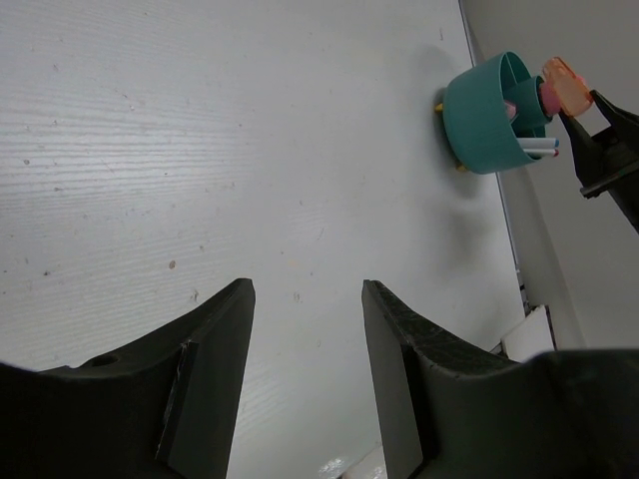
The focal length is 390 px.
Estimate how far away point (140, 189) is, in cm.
25.2
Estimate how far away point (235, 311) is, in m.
0.121
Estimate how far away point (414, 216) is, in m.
0.465
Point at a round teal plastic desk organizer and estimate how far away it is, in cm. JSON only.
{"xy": [477, 127], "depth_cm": 48.5}
